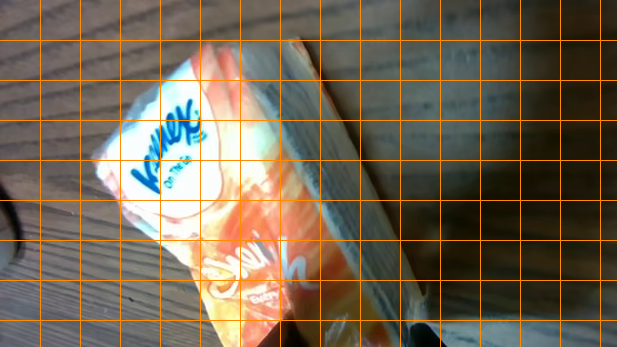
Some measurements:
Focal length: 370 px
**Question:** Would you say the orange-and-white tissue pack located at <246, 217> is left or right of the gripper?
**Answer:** Left

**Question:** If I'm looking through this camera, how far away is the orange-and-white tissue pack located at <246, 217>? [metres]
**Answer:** About 0.085 m

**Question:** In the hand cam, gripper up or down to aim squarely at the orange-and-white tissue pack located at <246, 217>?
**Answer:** Up

